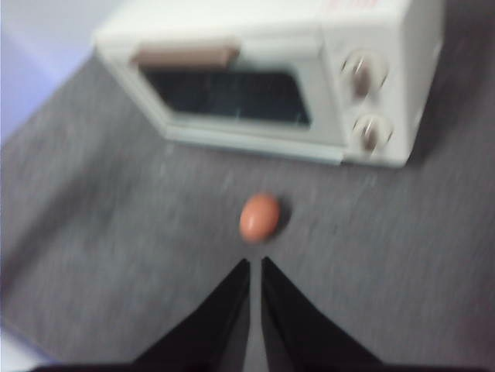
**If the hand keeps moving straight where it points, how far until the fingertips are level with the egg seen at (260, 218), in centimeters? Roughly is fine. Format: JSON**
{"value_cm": 24}

